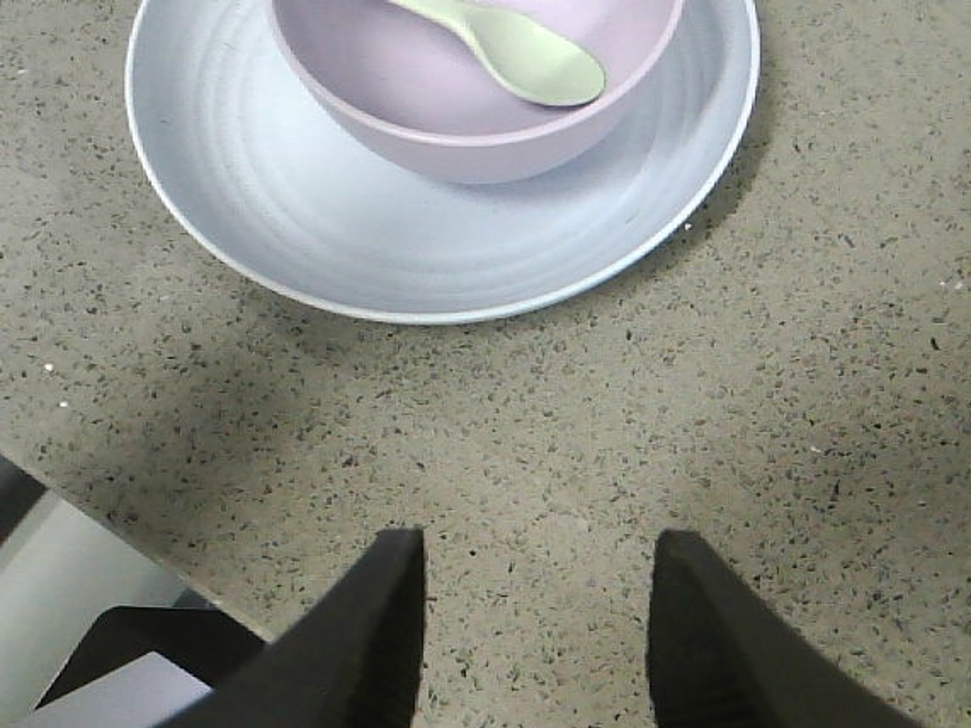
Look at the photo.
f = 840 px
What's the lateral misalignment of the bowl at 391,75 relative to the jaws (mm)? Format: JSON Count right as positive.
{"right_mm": -55}

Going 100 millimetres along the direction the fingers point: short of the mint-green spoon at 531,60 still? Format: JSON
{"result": true}

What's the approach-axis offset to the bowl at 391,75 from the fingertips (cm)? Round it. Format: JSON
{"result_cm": 24}

